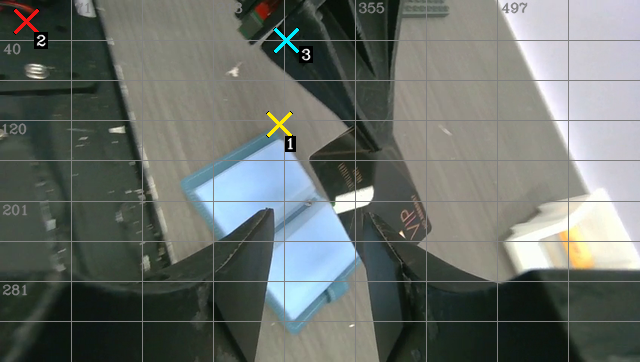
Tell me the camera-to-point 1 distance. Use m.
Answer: It's roughly 0.329 meters from the lens.
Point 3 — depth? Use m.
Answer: About 0.153 meters.
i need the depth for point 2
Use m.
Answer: I'd estimate 0.241 meters.
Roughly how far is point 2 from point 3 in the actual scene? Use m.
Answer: Estimated: 0.228 meters.
